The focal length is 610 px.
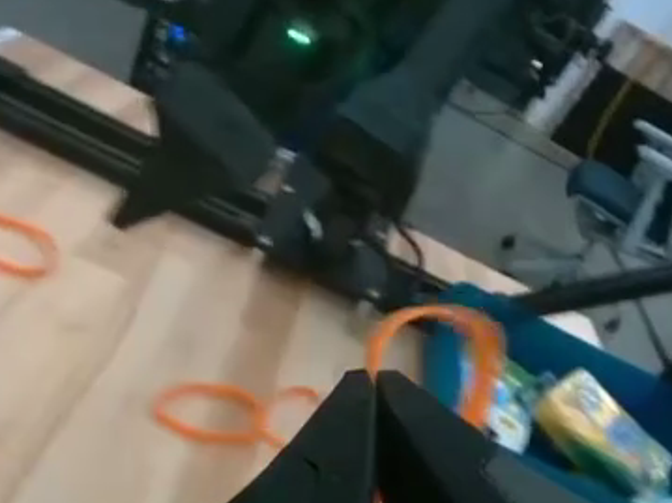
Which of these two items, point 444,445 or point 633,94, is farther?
point 633,94

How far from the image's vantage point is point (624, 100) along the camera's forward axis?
4.559 m

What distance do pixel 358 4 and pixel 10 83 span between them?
1.335ft

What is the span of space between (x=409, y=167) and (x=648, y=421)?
332mm

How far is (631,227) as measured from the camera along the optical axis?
2.381 metres

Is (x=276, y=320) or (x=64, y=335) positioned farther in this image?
(x=276, y=320)

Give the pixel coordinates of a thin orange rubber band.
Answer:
[440, 330]

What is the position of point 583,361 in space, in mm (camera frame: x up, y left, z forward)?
(-102, -226, 553)

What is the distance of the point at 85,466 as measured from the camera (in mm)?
322

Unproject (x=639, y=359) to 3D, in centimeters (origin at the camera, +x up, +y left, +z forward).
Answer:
(-50.1, -139.3, 277.7)

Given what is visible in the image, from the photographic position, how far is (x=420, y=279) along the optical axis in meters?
0.606

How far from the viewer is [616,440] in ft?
1.552

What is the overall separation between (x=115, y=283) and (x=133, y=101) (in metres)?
0.300

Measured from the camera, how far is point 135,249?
1.585ft

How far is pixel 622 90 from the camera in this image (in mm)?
4528

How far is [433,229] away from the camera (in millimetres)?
2828

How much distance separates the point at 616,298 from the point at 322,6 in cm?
38.2

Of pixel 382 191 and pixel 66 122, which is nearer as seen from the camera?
pixel 382 191
